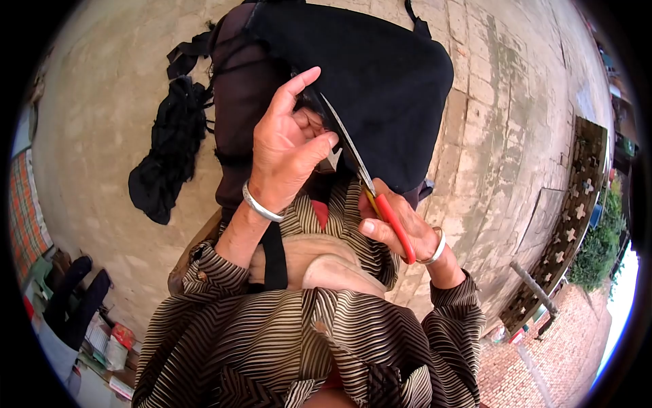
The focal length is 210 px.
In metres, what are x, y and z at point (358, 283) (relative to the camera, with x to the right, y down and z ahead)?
(0.045, 0.114, 0.287)

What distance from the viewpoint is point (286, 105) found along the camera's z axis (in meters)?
0.175

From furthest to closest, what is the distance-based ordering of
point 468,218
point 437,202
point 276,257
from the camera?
point 468,218 > point 437,202 > point 276,257

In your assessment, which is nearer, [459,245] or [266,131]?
[266,131]

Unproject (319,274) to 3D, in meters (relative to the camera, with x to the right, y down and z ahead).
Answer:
(-0.011, 0.088, 0.258)

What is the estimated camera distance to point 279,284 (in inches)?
10.15

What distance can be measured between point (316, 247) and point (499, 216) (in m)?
1.315

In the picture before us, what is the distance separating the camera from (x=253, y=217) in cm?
20.3

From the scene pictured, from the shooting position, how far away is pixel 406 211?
238mm

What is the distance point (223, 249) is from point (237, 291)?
6.5 cm

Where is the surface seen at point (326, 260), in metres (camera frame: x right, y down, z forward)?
(-0.001, 0.073, 0.270)

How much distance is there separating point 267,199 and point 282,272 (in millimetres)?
120

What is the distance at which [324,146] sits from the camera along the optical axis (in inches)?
7.73

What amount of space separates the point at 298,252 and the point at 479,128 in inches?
38.38

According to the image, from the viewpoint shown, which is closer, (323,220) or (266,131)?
(266,131)

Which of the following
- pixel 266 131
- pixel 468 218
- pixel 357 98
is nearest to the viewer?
pixel 266 131

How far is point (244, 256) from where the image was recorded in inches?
9.49

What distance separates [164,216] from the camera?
0.677m

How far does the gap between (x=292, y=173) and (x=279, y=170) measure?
1.3 centimetres

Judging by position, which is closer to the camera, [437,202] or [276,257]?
[276,257]

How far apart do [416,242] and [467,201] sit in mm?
929

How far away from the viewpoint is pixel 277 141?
179 millimetres

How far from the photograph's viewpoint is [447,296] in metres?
0.265
